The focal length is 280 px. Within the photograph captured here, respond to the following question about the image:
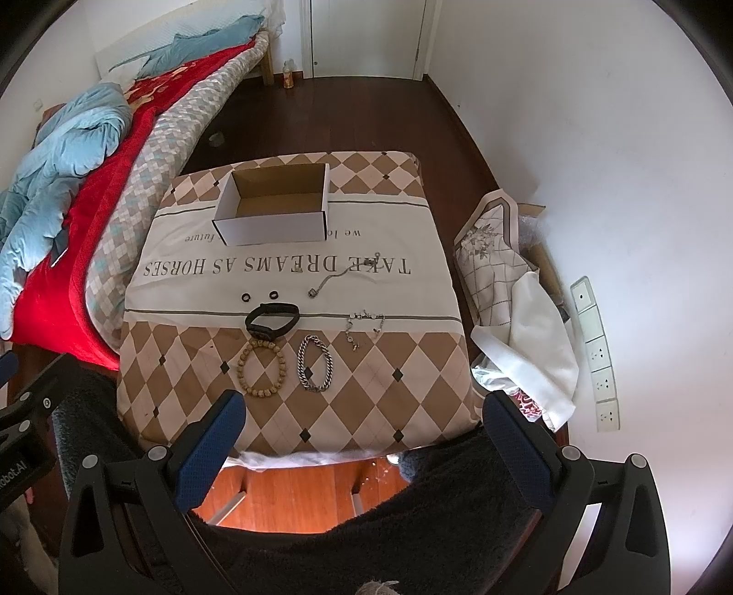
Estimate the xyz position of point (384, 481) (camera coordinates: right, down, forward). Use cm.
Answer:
(5.8, 48.2, 69.5)

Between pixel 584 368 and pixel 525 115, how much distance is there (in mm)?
925

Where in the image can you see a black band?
(272,320)

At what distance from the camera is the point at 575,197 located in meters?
0.625

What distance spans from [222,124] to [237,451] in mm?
1851

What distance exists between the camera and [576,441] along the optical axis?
623 millimetres

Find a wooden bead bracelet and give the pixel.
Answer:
[262,367]

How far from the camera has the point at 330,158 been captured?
540mm

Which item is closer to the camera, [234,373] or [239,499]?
[234,373]

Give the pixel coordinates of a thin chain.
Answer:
[341,273]

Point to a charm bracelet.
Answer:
[364, 323]

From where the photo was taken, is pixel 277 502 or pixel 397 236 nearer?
pixel 397 236

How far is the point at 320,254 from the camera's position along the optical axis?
441 mm

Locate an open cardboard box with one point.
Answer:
(274, 210)

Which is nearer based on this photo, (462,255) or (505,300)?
(505,300)

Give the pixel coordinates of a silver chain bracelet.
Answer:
(315, 363)

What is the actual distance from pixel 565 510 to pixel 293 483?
813 mm

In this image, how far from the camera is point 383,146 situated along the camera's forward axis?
125.7 centimetres

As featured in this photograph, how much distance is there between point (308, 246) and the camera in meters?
0.447

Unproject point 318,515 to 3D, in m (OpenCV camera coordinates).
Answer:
(-0.130, 0.579, 0.643)

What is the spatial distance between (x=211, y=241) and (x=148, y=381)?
265 millimetres

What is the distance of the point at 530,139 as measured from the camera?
0.768 meters

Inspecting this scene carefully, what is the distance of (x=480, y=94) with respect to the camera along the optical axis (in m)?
1.025
